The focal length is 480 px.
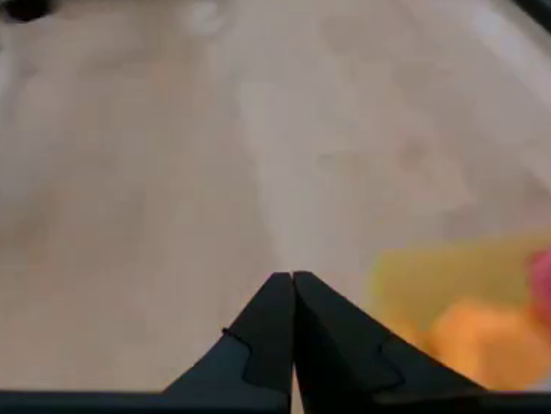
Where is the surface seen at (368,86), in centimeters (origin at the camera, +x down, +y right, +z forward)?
(-9.7, 7.4, 39.2)

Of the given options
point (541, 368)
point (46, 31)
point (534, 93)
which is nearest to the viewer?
point (541, 368)

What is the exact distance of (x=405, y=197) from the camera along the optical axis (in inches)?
12.40

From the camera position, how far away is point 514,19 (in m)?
0.463

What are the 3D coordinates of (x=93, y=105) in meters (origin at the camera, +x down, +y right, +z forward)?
(-0.080, -0.145, 0.372)

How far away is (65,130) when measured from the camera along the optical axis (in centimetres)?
35.1

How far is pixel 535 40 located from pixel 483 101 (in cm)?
11.1

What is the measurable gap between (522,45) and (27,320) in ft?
1.460

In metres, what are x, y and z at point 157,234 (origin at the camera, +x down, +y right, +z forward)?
(0.017, -0.073, 0.290)

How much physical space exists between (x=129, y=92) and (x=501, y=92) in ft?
0.973

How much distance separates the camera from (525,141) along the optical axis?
352mm

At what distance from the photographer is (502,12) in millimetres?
471

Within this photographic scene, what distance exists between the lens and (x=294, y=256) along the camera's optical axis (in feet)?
0.926

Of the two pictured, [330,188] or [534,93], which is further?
[534,93]

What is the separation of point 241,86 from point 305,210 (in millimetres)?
139

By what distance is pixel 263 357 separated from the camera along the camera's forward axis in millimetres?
66

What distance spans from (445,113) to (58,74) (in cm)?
31.8

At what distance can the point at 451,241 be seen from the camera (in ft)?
0.960

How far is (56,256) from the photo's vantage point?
27.7 centimetres

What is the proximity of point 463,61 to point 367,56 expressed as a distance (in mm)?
80

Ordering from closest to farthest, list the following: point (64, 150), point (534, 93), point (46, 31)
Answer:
point (64, 150)
point (534, 93)
point (46, 31)

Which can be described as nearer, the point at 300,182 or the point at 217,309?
the point at 217,309

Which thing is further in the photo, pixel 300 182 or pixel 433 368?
pixel 300 182
